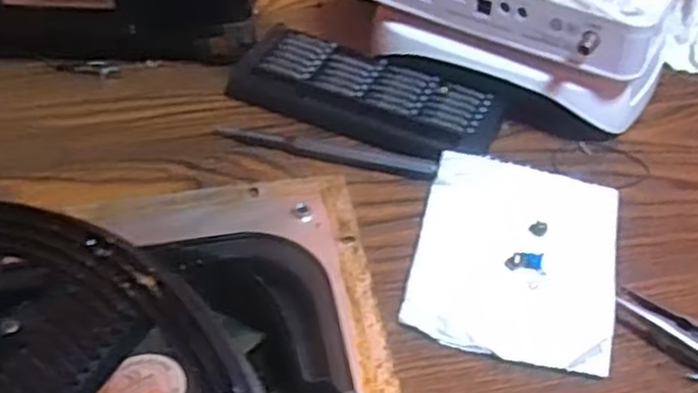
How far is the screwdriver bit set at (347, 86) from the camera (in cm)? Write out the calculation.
Opposite edges: (237, 61), (496, 135)
True size ≈ 16.0 cm
Apparent size = √((496 − 237)² + (135 − 61)²) = 269 px
Focal length ≈ 770 px
Distance = focal length × true size ÷ apparent size = 770 × 16.0 ÷ 269 = 45.8 cm
